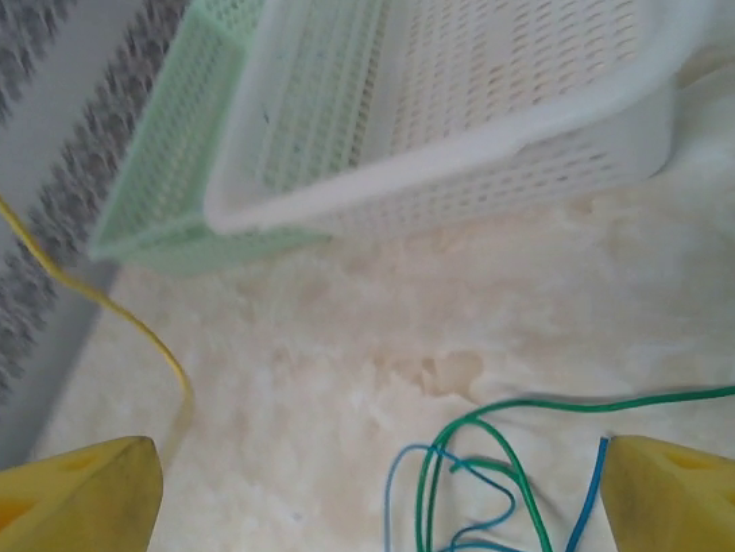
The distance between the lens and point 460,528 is 244 mm.
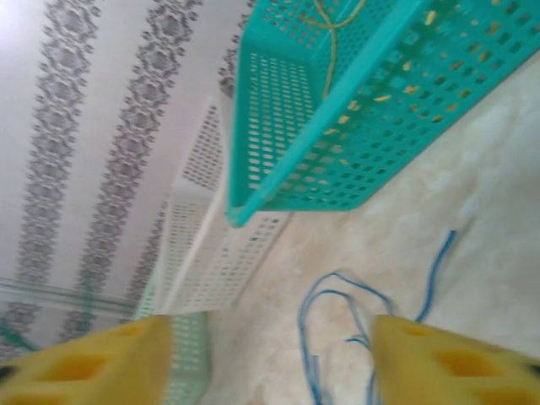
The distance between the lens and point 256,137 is 337 mm.
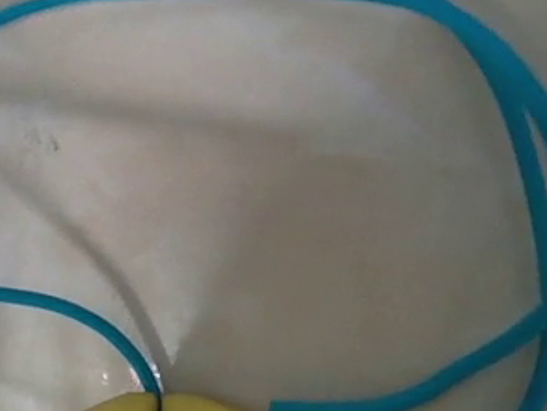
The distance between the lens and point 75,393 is 99 mm.
